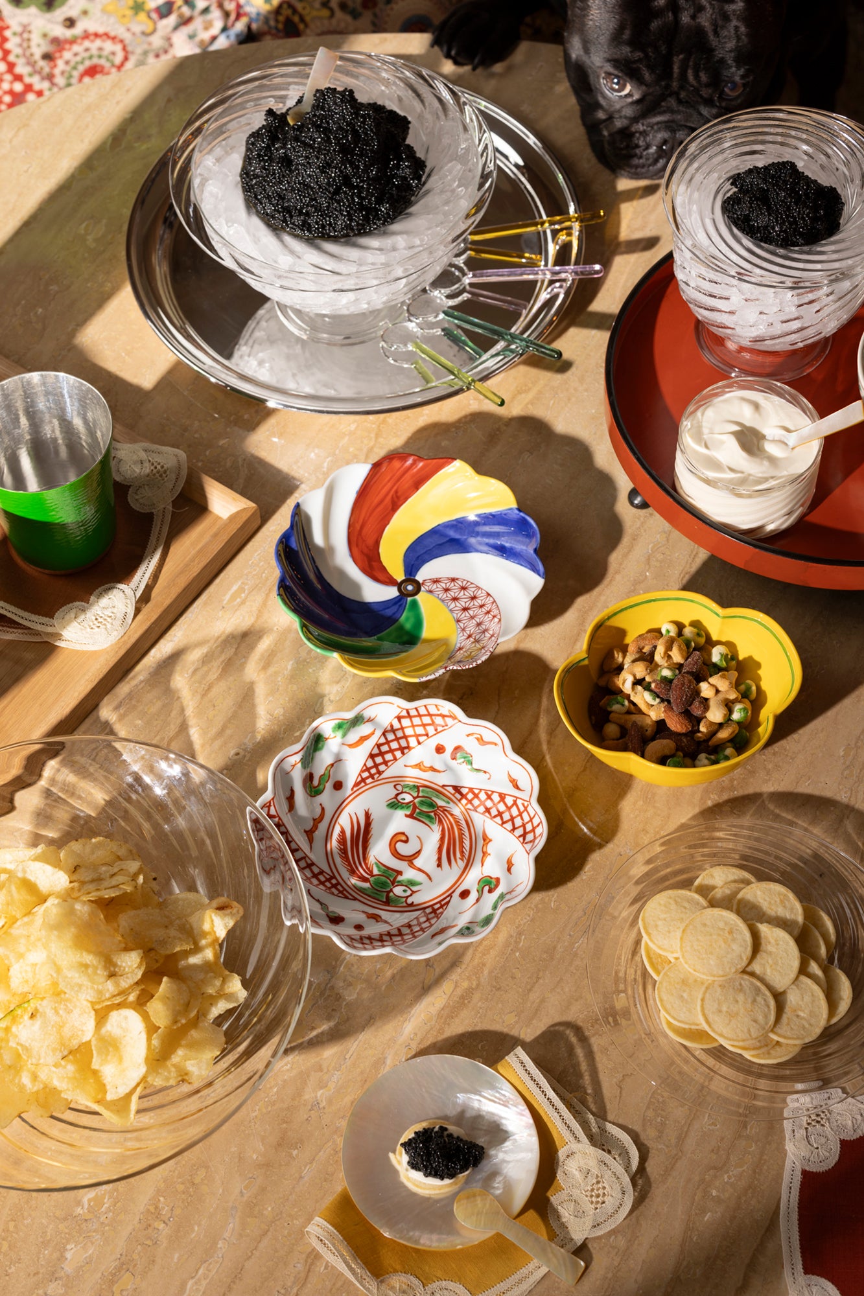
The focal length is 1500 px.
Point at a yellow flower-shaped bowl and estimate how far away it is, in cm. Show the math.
Location: (719, 626)
Endpoints: (555, 688), (799, 659)
Size in the image = sqrt((799 - 555)**2 + (688 - 659)**2) = 246 px
Actual size ~ 14.1 cm
Depth = focal length * actual size / size in the image = 1500 * 14.1 / 246 = 86.0 cm
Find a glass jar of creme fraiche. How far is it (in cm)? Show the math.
Location: (746, 456)
Endpoints: (732, 378), (761, 538)
Size in the image = sqrt((761 - 732)**2 + (538 - 378)**2) = 163 px
Actual size ~ 9.3 cm
Depth = focal length * actual size / size in the image = 1500 * 9.3 / 163 = 85.6 cm
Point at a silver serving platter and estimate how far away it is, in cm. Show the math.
Location: (344, 370)
Endpoints: (153, 328), (581, 254)
Size in the image = sqrt((581 - 153)**2 + (328 - 254)**2) = 434 px
Actual size ~ 29.3 cm
Depth = focal length * actual size / size in the image = 1500 * 29.3 / 434 = 101.3 cm
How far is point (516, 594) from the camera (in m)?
0.906
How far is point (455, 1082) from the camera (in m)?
0.787
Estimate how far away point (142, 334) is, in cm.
102.8
